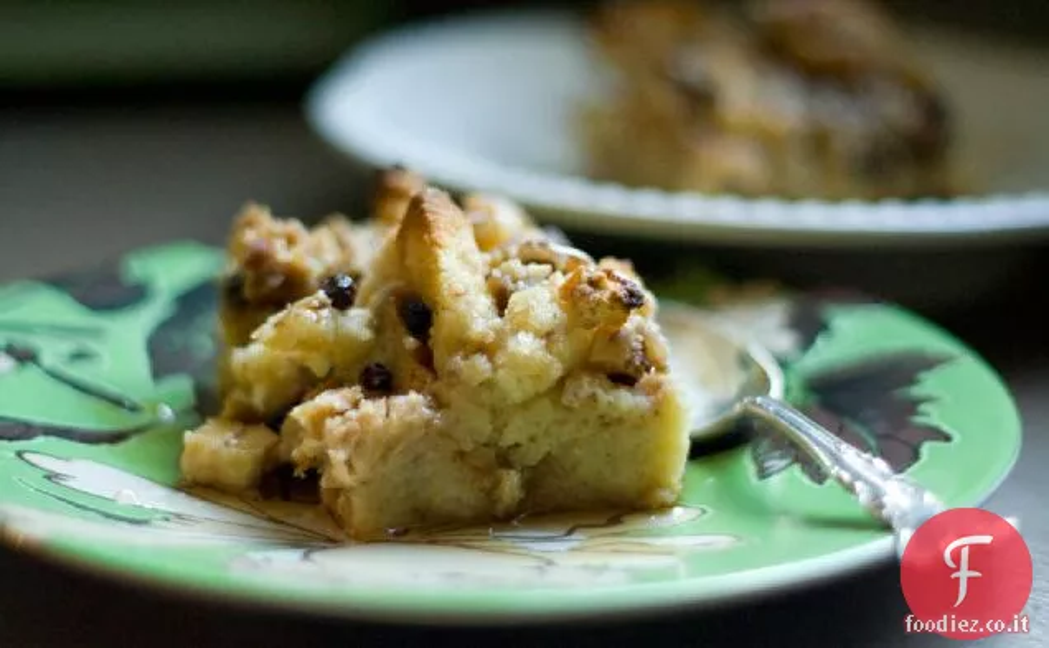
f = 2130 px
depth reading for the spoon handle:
37.8 centimeters
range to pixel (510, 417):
38.8 centimeters
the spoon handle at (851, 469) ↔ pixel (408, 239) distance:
9.4 centimeters
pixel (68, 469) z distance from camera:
38.3 centimeters
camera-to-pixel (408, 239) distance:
40.6 centimeters
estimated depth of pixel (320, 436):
38.3 centimeters
